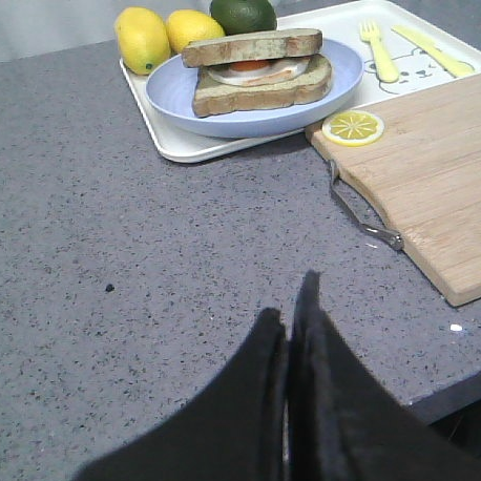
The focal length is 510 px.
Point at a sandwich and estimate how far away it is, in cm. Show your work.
Location: (258, 70)
Opposite edges: (198, 80), (329, 61)
Span in pixels = √((329 − 198)² + (80 − 61)²) = 132 px
Physical span ≈ 14.0 cm
Distance = focal length × physical span / span in pixels = 510 × 14.0 / 132 = 54.1 cm
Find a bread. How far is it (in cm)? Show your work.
Location: (214, 99)
Opposite edges: (195, 93), (330, 77)
Span in pixels = √((330 − 195)² + (93 − 77)²) = 136 px
Physical span ≈ 13.7 cm
Distance = focal length × physical span / span in pixels = 510 × 13.7 / 136 = 51.4 cm
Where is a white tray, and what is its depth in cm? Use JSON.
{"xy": [176, 144], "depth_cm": 50.3}
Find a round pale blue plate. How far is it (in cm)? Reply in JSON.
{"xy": [172, 81], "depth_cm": 56.1}
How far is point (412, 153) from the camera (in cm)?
44.4
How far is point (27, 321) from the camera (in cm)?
35.5
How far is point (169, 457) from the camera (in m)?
0.061
